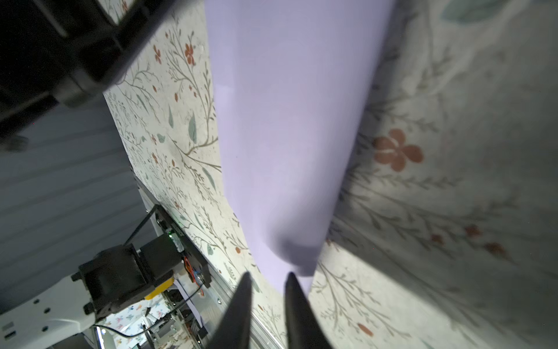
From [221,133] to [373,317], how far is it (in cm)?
13.5

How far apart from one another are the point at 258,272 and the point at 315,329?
5.25 inches

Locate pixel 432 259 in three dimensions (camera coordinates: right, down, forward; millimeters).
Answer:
(59, 30, 71)

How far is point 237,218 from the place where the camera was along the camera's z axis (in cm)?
17.6

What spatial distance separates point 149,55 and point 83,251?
24.69 inches

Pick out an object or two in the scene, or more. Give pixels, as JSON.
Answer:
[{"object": "paper", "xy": [287, 121]}]

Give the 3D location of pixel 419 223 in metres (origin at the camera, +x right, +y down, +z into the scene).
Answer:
(0.054, 0.017, 0.070)

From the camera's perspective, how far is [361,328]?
0.366 ft

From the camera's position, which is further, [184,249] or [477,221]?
[184,249]

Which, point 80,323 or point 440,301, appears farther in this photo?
point 80,323

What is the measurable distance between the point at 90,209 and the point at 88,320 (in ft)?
1.242

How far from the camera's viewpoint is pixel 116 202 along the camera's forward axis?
1.858 ft

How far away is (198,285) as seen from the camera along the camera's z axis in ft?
1.107

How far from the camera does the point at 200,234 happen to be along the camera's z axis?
28.1cm

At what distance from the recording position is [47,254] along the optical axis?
19.30 inches

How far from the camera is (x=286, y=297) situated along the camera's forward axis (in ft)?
0.272

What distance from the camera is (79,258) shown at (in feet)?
1.781

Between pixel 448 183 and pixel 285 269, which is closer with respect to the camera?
pixel 448 183
